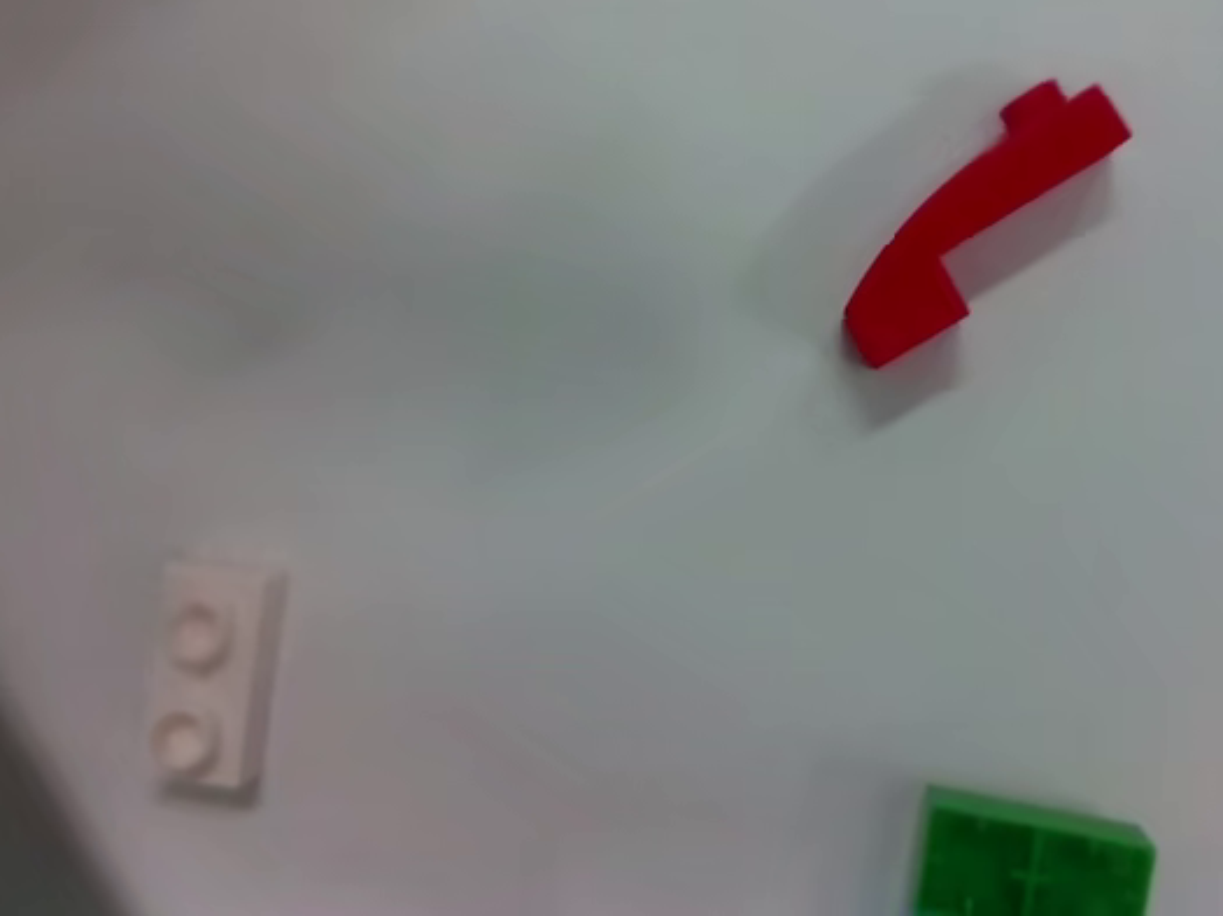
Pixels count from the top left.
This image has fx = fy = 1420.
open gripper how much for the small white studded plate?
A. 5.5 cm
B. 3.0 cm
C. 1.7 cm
C. 1.7 cm
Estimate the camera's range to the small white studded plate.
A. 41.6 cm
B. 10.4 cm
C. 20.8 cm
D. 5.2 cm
C. 20.8 cm
